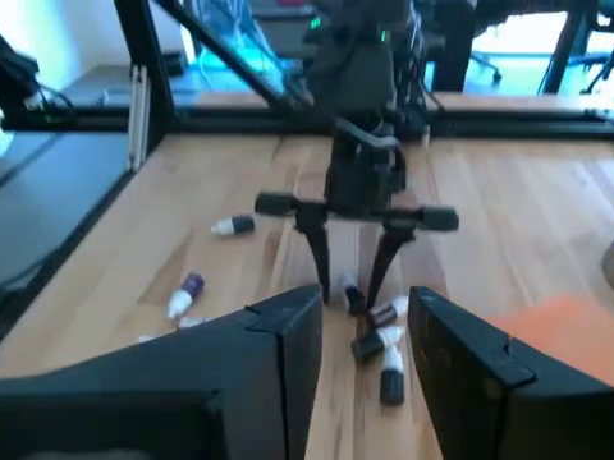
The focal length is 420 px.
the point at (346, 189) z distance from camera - 327 millimetres.
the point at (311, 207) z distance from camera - 364 millimetres.
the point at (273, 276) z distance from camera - 419 millimetres.
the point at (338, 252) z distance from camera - 442 millimetres.
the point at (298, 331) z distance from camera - 79 millimetres.
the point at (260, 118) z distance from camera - 672 millimetres.
